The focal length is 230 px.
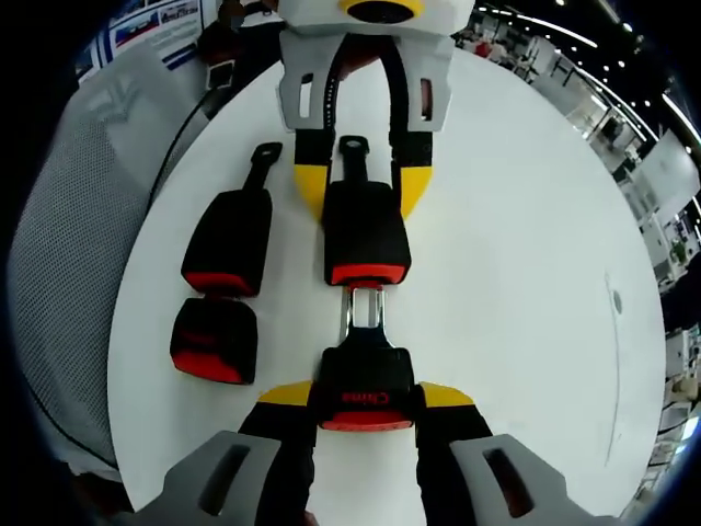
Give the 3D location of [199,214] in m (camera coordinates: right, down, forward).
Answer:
(-0.141, -0.052, 0.168)

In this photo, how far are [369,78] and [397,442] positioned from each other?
49.6 centimetres

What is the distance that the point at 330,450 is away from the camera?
0.373 ft

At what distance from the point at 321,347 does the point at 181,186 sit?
216 millimetres

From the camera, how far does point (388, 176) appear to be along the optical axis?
201 millimetres

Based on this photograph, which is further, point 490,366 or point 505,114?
point 505,114

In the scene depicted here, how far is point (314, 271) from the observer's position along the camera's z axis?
0.521ft

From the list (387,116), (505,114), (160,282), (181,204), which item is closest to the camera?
(160,282)

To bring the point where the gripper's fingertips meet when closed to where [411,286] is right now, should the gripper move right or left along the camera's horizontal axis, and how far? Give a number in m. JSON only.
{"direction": "right", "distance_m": 0.033}

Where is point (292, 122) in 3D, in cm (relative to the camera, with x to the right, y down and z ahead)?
(-3.9, -8.9, 11.4)

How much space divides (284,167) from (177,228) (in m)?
0.115

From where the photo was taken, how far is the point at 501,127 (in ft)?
0.980

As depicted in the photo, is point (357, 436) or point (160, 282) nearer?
point (357, 436)

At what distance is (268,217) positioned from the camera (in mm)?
154

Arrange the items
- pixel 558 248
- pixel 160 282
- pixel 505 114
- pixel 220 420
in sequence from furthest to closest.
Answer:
1. pixel 505 114
2. pixel 558 248
3. pixel 160 282
4. pixel 220 420

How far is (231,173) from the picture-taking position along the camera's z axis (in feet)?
0.620

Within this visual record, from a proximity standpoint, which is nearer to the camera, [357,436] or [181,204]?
[357,436]

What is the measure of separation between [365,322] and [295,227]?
8.8 centimetres

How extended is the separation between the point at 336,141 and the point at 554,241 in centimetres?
27.6

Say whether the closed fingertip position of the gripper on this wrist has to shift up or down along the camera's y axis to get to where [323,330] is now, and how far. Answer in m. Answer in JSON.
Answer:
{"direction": "up", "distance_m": 0.025}

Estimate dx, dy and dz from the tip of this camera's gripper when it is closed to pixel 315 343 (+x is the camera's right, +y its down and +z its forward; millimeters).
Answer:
(-31, -17, 15)

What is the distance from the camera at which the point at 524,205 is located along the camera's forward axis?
0.217m

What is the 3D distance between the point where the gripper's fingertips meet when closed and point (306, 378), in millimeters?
37

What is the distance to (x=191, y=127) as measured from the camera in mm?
212

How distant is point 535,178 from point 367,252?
30.6cm

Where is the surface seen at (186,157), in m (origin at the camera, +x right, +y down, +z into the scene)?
(-0.206, -0.138, 0.198)

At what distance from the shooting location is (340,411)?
10.0 centimetres
